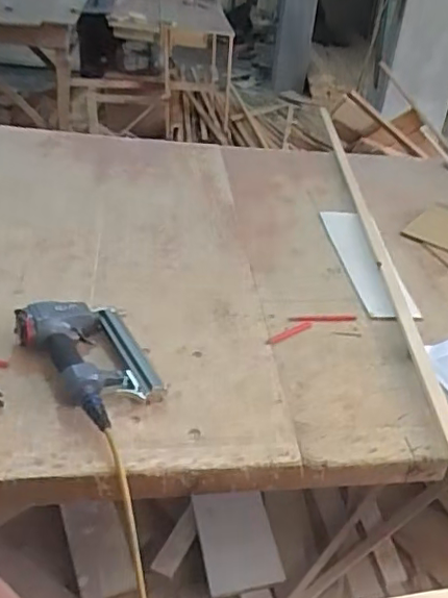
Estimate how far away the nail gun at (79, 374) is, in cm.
95.5
